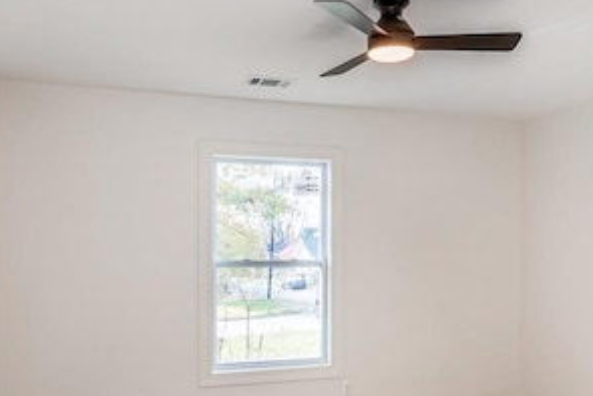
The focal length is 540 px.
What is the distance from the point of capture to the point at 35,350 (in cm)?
352

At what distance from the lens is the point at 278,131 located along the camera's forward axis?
406 cm

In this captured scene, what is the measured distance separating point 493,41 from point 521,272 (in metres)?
2.78

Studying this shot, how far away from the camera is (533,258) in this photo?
14.3 ft

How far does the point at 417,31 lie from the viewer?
107 inches

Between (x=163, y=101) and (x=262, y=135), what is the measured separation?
0.71 m

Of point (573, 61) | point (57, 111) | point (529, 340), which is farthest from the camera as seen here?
point (529, 340)

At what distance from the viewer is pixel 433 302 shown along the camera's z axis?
14.1 feet

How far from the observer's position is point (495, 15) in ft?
8.28

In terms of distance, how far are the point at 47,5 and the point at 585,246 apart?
3625 mm

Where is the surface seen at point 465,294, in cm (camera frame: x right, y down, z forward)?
(140, 81, 437)

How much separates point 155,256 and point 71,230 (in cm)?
56

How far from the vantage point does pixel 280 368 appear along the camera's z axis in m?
3.92

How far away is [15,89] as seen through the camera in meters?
3.63

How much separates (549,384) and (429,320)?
1054 millimetres

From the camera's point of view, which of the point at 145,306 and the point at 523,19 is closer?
the point at 523,19

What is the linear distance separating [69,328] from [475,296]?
10.2ft

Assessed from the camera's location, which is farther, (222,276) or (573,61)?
(222,276)

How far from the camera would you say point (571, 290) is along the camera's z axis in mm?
3932

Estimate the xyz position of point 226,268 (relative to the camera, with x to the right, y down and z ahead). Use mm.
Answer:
(-506, 531, 3950)

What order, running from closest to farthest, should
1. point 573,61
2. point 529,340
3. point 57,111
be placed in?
1. point 573,61
2. point 57,111
3. point 529,340

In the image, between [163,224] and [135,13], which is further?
[163,224]

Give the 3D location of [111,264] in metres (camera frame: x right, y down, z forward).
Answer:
(-1.24, 0.47, 3.68)
